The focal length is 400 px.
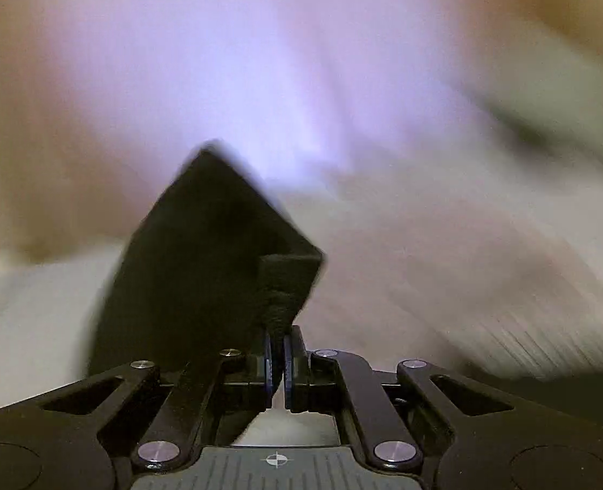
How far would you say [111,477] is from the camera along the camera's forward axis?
0.160 ft

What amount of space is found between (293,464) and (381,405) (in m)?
0.024

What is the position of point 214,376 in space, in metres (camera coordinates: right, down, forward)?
(-0.019, 0.029, 0.086)

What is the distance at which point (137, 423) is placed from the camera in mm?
72

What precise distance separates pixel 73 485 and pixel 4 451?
16 millimetres

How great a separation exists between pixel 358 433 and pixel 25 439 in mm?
59

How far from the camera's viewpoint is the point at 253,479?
0.053 metres

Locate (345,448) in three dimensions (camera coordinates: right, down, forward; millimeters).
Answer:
(8, 34, 62)

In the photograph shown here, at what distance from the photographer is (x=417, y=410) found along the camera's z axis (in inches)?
3.05

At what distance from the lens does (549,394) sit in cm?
31.7

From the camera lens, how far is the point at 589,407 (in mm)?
284

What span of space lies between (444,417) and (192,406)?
0.157 ft

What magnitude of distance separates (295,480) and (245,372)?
0.045 metres

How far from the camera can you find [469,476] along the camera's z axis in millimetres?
52

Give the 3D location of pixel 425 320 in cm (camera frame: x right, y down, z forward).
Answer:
(14.8, 8.8, 46.3)

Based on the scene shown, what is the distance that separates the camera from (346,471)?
56 mm

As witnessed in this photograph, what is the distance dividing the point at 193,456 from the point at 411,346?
1.380 ft

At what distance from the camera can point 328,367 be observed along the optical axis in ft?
0.329
